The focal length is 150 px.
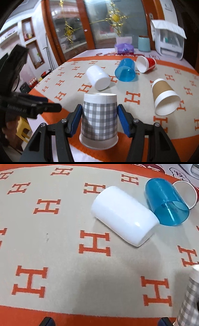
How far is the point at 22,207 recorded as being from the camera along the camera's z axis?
0.26 metres

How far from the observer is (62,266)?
0.658ft

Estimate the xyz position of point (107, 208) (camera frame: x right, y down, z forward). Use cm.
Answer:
(1.1, -5.3, 21.7)

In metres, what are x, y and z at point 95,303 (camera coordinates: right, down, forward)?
(-0.005, 0.071, 0.176)

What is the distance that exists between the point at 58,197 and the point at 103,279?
0.623 feet

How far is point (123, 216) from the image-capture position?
0.21 meters

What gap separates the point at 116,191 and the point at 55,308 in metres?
0.18

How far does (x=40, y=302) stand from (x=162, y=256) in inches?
7.68

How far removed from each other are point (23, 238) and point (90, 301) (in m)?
0.14

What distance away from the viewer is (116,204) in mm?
214

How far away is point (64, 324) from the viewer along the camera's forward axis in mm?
156

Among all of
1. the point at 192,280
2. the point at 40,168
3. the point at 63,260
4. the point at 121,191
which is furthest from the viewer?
the point at 40,168

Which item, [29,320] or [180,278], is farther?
[180,278]

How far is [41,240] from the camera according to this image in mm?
222

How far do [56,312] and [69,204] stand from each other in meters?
0.19

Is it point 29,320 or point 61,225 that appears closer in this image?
point 29,320

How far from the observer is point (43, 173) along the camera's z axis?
13.71 inches

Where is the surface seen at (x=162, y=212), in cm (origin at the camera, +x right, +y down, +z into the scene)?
(12.3, -6.9, 28.2)

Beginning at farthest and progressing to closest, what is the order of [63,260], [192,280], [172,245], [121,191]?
[172,245]
[121,191]
[63,260]
[192,280]

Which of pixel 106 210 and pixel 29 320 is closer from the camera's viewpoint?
pixel 29 320

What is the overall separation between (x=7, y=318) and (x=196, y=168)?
76.6 centimetres

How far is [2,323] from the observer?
5.60 inches

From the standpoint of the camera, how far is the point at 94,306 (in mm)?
173
